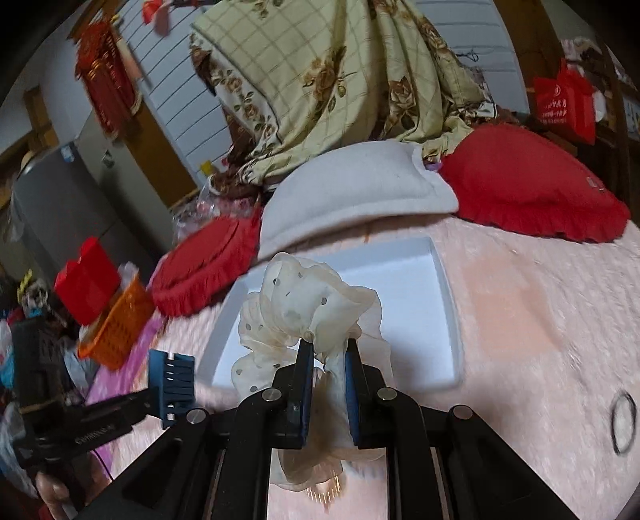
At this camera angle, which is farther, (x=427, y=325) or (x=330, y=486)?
(x=427, y=325)

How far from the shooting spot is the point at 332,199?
15.84 inches

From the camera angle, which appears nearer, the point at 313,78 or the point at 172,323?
the point at 172,323

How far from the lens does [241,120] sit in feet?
2.63

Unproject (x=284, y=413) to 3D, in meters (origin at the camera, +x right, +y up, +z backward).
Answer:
(-0.012, -0.041, -0.071)

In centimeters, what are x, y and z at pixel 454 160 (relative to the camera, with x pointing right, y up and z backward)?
(27.7, 26.0, -41.5)

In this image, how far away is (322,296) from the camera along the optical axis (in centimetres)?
11.6

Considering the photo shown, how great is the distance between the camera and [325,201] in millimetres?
408

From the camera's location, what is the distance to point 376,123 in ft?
2.41

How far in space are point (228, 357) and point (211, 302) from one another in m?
0.18

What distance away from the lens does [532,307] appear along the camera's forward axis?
0.20 metres

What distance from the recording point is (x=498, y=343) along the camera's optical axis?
7.82 inches

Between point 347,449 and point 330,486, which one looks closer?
point 347,449

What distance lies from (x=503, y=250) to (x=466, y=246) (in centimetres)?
5.4

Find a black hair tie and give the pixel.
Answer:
[623,422]

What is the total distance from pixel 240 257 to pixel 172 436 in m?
0.44

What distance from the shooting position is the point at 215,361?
0.34 m

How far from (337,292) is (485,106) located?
102.5 centimetres
